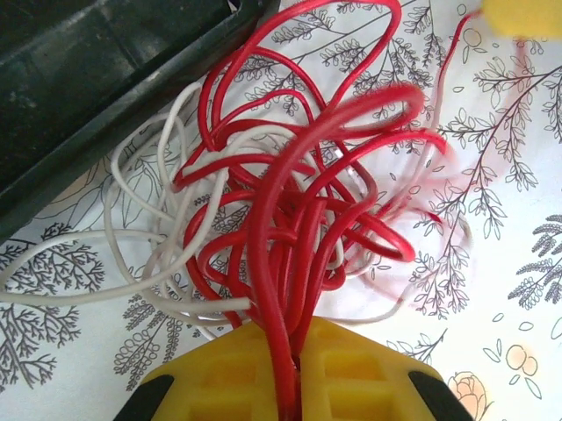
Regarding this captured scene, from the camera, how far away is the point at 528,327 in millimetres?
125

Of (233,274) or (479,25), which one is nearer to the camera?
(233,274)

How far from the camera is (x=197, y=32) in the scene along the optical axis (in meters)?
0.084

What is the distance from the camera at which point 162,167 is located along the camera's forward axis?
0.104 m

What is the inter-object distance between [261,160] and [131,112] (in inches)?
1.45

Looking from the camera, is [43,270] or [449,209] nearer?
[43,270]

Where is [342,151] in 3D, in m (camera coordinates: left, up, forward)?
(-0.021, 0.021, 0.122)

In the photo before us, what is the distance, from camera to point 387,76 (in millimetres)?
134

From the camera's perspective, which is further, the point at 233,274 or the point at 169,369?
the point at 233,274

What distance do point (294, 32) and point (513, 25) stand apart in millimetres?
100

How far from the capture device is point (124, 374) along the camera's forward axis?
3.77 inches

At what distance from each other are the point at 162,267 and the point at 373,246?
6.2 cm

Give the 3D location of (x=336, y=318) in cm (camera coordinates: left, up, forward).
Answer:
(-1.7, -3.5, 11.1)

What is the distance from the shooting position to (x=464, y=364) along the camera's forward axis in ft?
0.384

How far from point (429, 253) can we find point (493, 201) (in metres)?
0.037

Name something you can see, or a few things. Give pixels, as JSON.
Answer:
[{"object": "red cables", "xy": [299, 202]}]

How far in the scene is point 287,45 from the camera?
0.127 m

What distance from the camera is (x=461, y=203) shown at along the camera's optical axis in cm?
12.9
